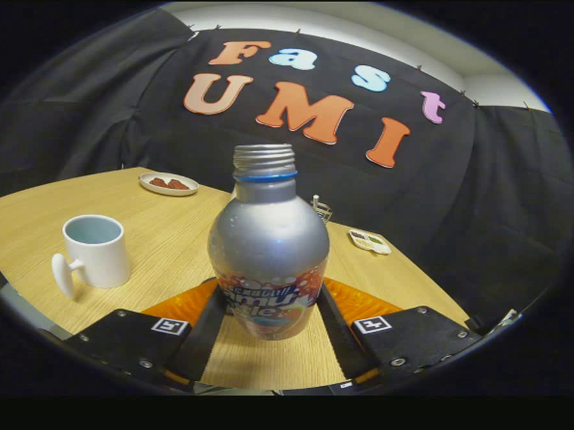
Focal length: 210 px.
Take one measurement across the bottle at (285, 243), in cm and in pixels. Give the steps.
Physical size ~ 6.3 cm
Edges: (211, 226), (328, 254)
Size in pixels = sqrt((328 - 211)**2 + (254 - 226)**2) = 120 px
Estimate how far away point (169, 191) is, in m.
0.619
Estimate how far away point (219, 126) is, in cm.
84.3
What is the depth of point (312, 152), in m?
0.820
